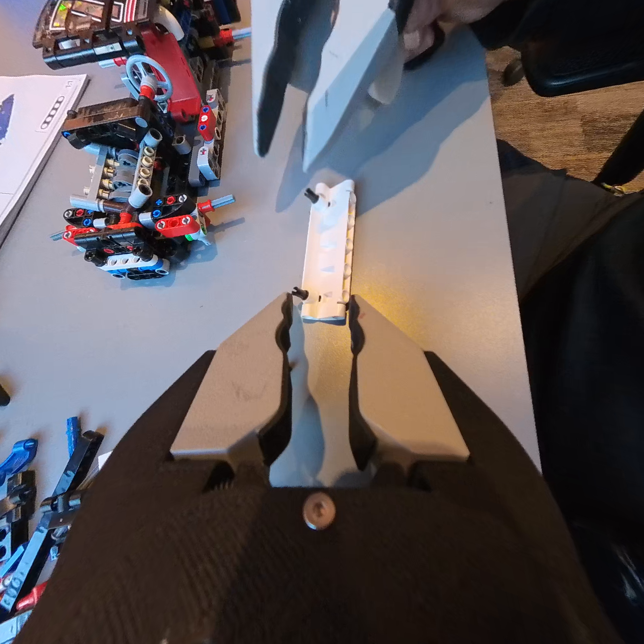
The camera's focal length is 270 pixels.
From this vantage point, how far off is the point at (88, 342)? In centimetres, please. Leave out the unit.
17.7

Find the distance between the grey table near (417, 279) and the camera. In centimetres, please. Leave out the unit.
15.6

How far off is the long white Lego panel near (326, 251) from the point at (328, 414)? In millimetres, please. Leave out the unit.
94

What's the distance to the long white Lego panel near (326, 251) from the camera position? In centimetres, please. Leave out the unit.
16.3

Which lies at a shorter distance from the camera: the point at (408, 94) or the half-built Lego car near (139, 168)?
half-built Lego car near (139, 168)

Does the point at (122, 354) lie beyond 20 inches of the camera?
no

